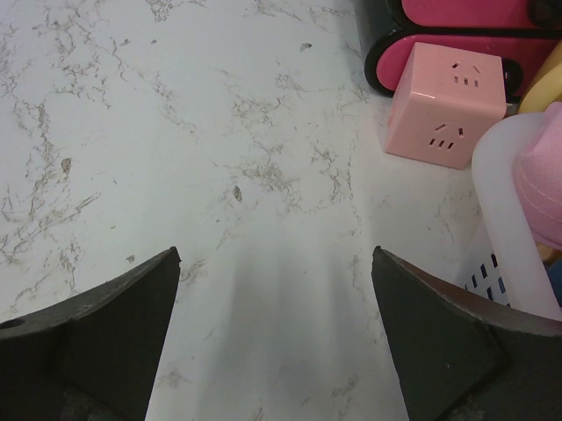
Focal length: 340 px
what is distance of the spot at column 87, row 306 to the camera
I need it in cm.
8.7 cm.
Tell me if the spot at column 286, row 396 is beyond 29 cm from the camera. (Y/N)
N.
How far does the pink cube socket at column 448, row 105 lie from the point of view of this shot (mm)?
211 mm.
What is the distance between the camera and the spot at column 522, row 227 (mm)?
110 mm.
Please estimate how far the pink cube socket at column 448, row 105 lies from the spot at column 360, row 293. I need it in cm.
12.8 cm.
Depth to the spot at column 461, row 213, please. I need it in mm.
237 mm.
